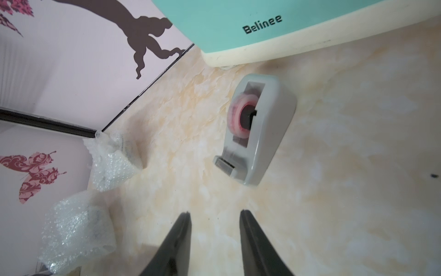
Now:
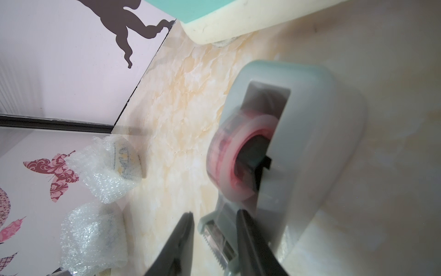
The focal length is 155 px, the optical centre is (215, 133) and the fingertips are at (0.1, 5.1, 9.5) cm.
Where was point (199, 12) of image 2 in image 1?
[220, 48]
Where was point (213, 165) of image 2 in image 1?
[230, 119]
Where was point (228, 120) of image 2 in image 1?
[235, 98]
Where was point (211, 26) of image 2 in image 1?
[223, 57]
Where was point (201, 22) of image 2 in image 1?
[217, 54]
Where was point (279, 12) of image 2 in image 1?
[262, 55]
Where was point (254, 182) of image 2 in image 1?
[248, 123]
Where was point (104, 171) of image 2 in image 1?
[117, 152]
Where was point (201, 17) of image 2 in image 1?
[217, 51]
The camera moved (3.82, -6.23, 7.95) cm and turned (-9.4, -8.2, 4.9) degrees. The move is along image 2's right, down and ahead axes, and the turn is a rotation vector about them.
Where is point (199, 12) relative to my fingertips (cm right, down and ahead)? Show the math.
Same point in image 1: (220, 48)
Lens distortion: small
With the camera's turn undone = (220, 48) rotated by (9.4, 8.2, -4.9) degrees = (235, 9)
Disparity in x = 235 - 199 = 36 px
Pixels from centre = 235 - 215 = 20 px
Depth = (focal length · move right - pixels from centre · move ahead) / disparity = (155 · 3.82 - 20 · 7.95) / 36 = (592.1 - 159) / 36 = 433.1 / 36 = 12.0 cm
Right of the camera ≈ -1.2 cm
Down from the camera ≈ -8.8 cm
Offset = (right, down, depth) - fingertips = (-1.2, -8.8, 12.0) - (0.1, 5.1, 9.5) = (-1.3, -13.9, 2.5) cm
If I closed now, would that point be between the fingertips? no
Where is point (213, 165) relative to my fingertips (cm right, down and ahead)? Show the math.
Same point in image 1: (230, 119)
Lens distortion: small
With the camera's turn undone = (230, 119) rotated by (9.4, 8.2, -4.9) degrees = (251, 90)
Disparity in y = 90 - 165 = -75 px
Pixels from centre = 90 - 133 = -43 px
Depth = (focal length · move down - pixels from centre · move ahead) / disparity = (155 · (-6.23) - (-43) · 7.95) / (-75) = (-965.65 - (-341.85)) / (-75) = -623.8 / (-75) = 8.3 cm
Right of the camera = (x - centre x) · depth / focal length = (213 - 215) · 8.3 / 155 = -0.1 cm
Down from the camera = (y - centre y) · depth / focal length = (165 - 133) · 8.3 / 155 = 1.7 cm
Offset = (right, down, depth) - fingertips = (-0.1, 1.7, 8.3) - (0.1, 5.1, 9.5) = (-0.2, -3.4, -1.2) cm
If I closed now, would that point be between the fingertips? no
